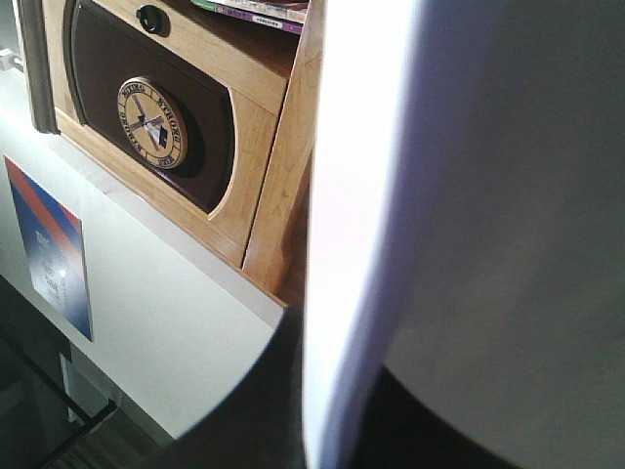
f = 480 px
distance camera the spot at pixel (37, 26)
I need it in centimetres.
The camera is 90.5 centimetres from the spot at pixel (37, 26).
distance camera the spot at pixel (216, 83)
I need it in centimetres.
Around 71.1 centimetres.
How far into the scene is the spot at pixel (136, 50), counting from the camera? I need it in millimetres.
Approximately 782 millimetres.
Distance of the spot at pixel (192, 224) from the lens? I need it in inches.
36.9 inches, roughly.
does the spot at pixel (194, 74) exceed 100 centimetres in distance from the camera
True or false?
false
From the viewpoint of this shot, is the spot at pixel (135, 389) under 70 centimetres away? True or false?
false
